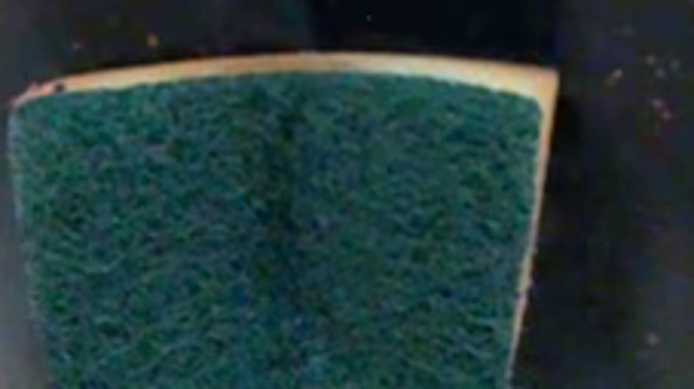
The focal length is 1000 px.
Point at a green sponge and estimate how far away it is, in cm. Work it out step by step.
Pixel: (279, 369)
Opposite edges: (53, 379), (512, 379)
Apparent size = 512 - 53 = 459 px
True size ~ 5.0 cm
Distance = focal length * true size / apparent size = 1000 * 5.0 / 459 = 10.9 cm
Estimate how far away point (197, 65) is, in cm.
11.5
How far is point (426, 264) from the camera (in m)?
0.103
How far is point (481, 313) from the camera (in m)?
0.104
